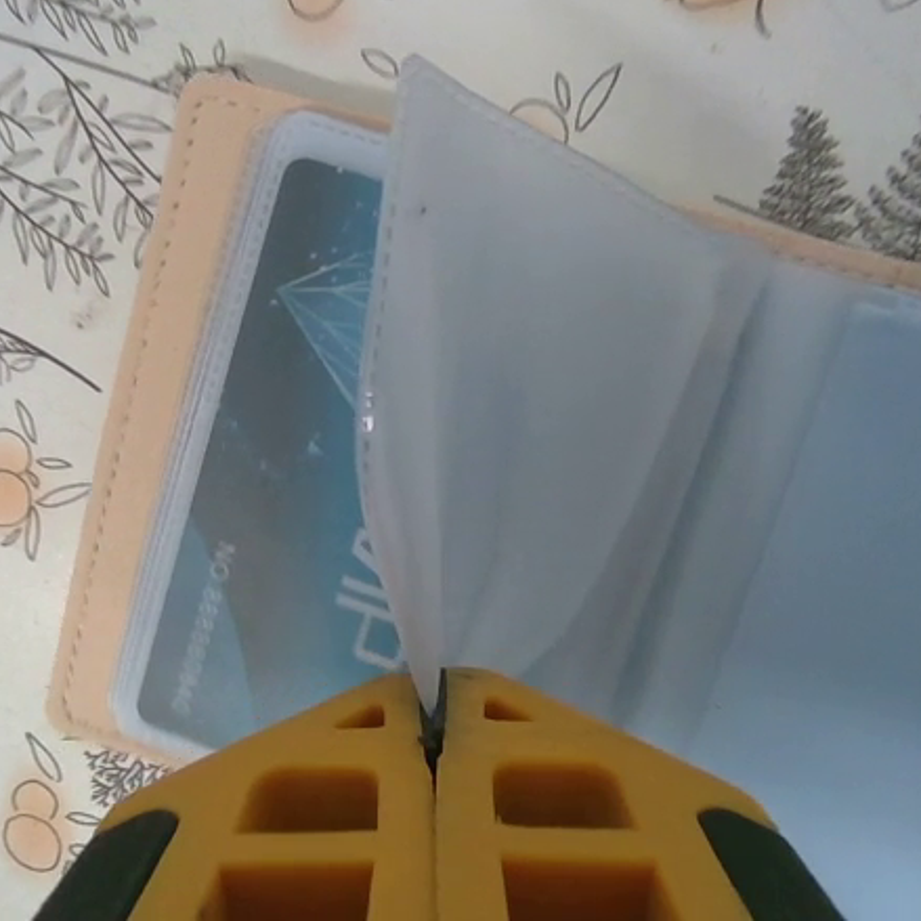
Give the sideways, vertical and forward/back distances from the fingertips to the soft tan card holder at column 135, row 418. Report lengths in inches. A rough figure will do.
left: 2, up: 1, forward: 2
